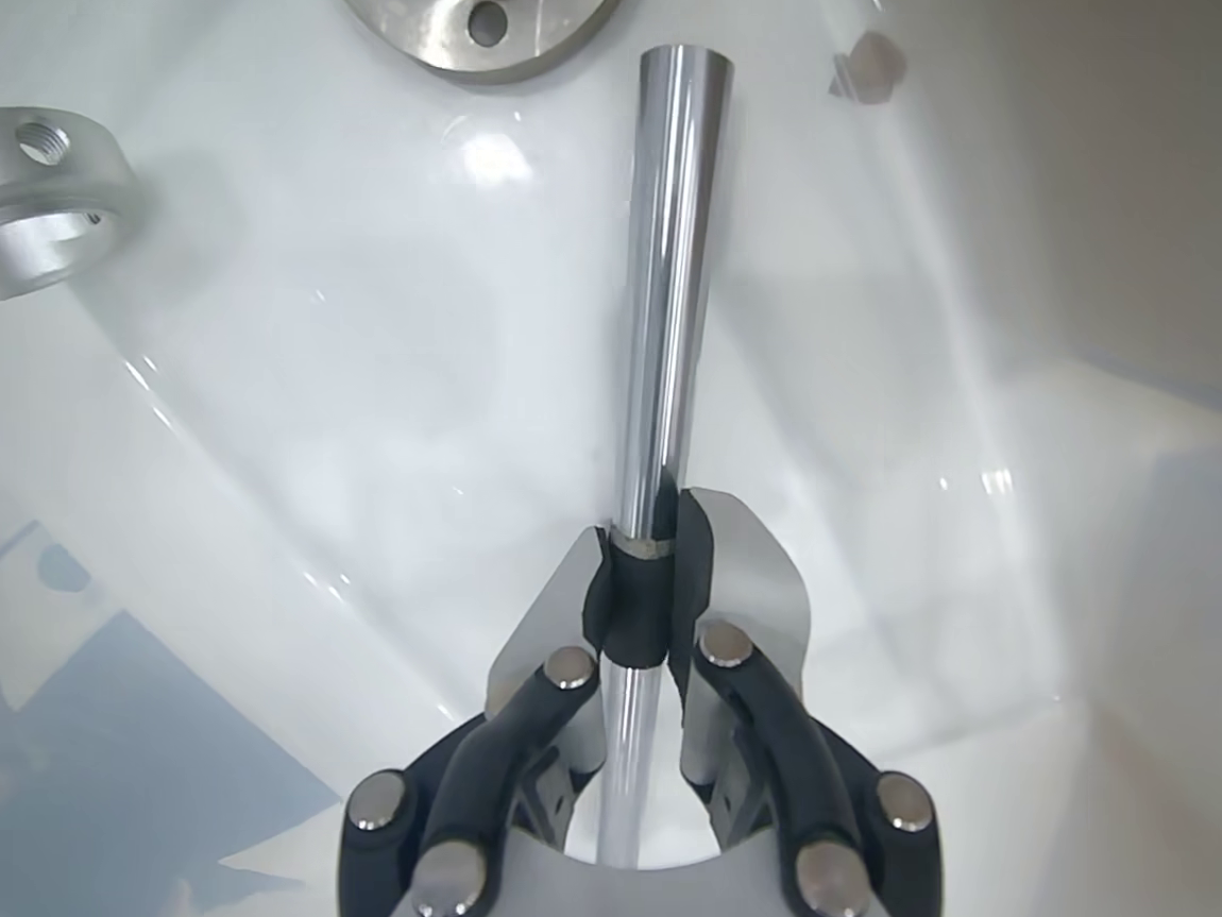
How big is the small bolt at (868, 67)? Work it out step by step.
True size ≈ 1.2 cm
Opposite edges: (857, 103), (879, 32)
Size in pixels = √((879 − 857)² + (103 − 32)²) = 74 px
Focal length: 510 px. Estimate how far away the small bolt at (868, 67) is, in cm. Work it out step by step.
Distance = focal length × true size / size in pixels = 510 × 1.2 / 74 = 8.3 cm
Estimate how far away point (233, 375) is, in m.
0.111
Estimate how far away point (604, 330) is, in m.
0.108
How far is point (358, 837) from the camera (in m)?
0.065
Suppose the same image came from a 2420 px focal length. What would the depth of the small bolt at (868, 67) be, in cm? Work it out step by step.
Distance = focal length × true size / size in pixels = 2420 × 1.2 / 74 = 39.2 cm
